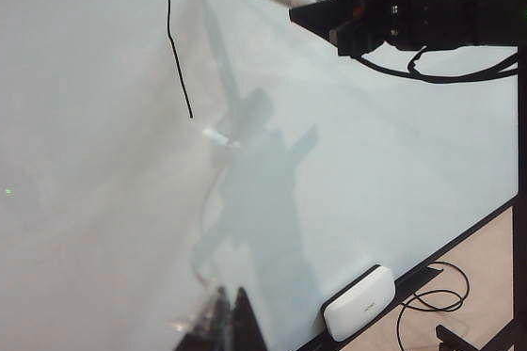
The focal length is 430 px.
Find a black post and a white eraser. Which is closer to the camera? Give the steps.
Black post: at (524, 208), depth: about 88.5 cm
White eraser: at (363, 299), depth: about 63.7 cm
Depths: 63.7 < 88.5
Closer to the camera: white eraser
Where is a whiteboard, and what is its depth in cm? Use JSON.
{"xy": [315, 168], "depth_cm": 57.4}
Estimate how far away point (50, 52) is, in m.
0.38
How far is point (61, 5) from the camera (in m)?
0.38
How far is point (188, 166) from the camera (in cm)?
47.8
